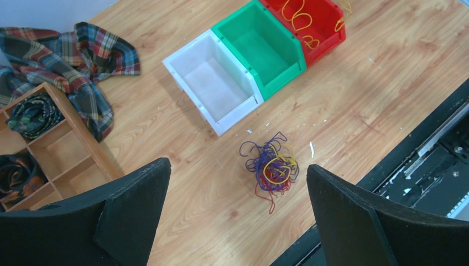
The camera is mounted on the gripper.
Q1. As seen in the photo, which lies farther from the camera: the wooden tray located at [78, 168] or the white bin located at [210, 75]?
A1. the white bin

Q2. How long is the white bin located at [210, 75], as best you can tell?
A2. 18.5 cm

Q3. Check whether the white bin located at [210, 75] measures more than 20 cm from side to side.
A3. no

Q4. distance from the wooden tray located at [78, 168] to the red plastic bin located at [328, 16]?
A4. 60.6 cm

